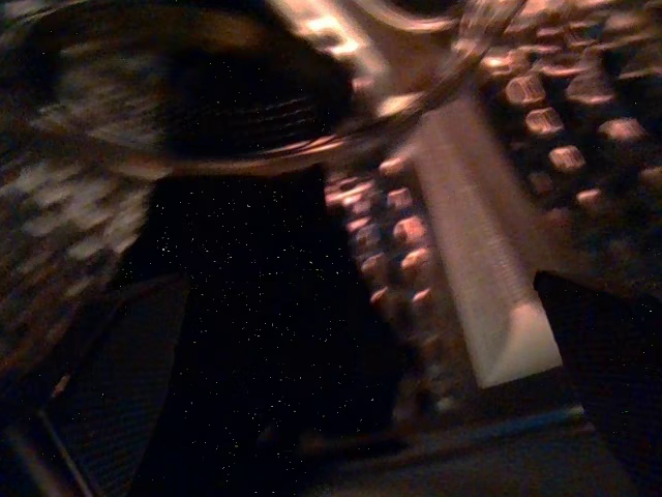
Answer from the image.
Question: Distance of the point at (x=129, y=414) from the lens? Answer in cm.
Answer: 7.6 cm

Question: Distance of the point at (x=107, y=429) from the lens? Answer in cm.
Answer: 6.8 cm

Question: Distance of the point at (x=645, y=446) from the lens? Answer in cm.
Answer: 7.4 cm

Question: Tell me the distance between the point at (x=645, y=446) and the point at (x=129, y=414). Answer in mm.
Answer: 96 mm

